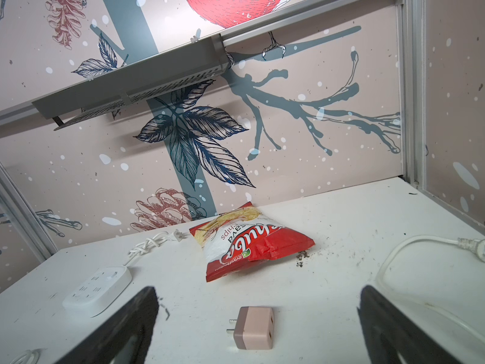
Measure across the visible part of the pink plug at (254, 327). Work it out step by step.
Real size ≈ 5.1 cm
Edge pixels: (234, 327), (274, 328)
Size in pixels = sqrt((274 - 234)^2 + (328 - 327)^2) = 40 px
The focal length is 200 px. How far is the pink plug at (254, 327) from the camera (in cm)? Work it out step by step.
Depth = focal length * real size / size in pixels = 200 * 5.1 / 40 = 25.5 cm
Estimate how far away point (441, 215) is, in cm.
37.6
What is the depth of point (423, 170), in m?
0.528
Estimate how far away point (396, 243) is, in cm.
34.9
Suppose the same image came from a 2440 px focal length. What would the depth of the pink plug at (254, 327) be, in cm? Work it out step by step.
Depth = focal length * real size / size in pixels = 2440 * 5.1 / 40 = 311.1 cm
